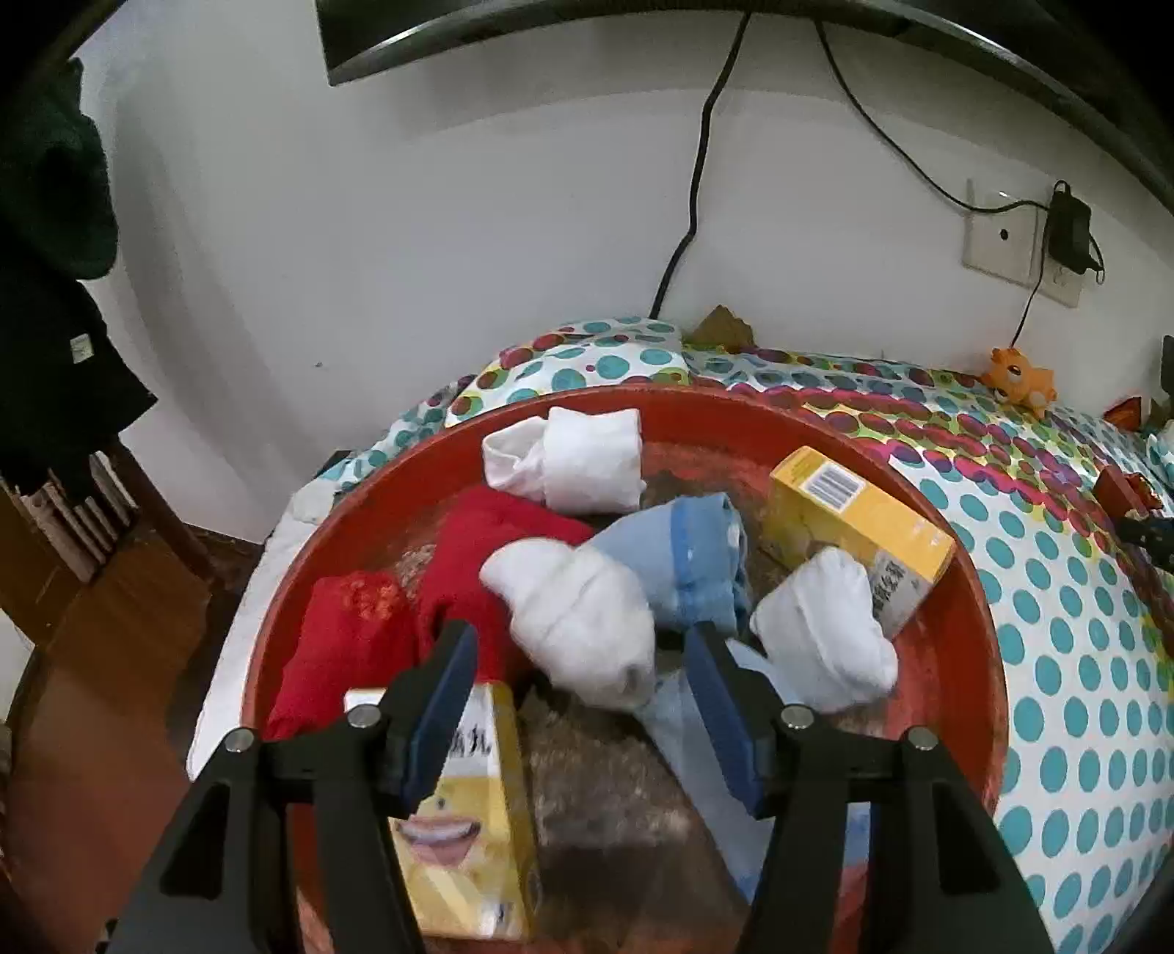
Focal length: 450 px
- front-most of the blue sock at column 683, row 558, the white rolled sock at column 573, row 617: the white rolled sock
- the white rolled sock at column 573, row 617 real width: 0.043 m
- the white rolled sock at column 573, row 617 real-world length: 0.066 m
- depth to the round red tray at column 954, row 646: 0.137 m
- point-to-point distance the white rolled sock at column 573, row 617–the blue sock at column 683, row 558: 0.053 m
